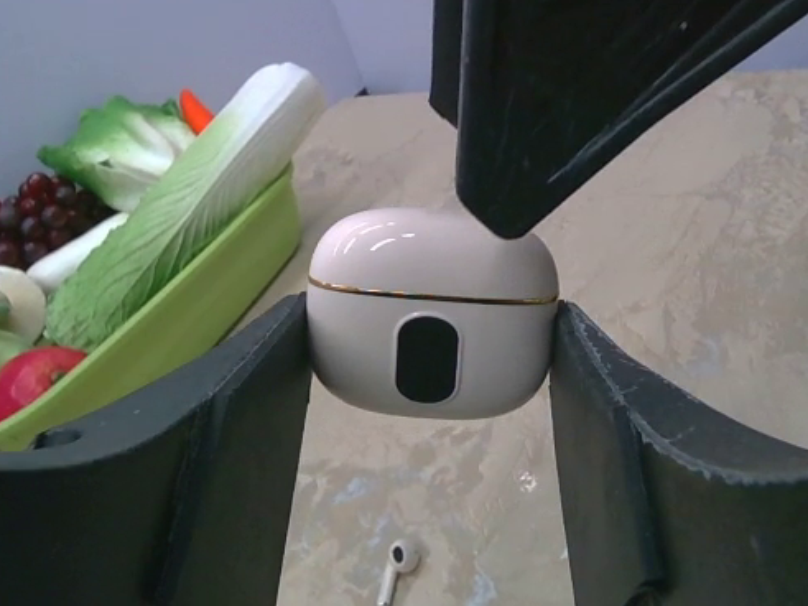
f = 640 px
How wide must the gripper open to fit around the charging case? Answer: 51mm
What length does the lid at (431,254) have? Answer: 50mm
The charging case at (431,308) from the lid at (431,254), distance? Answer: 11mm
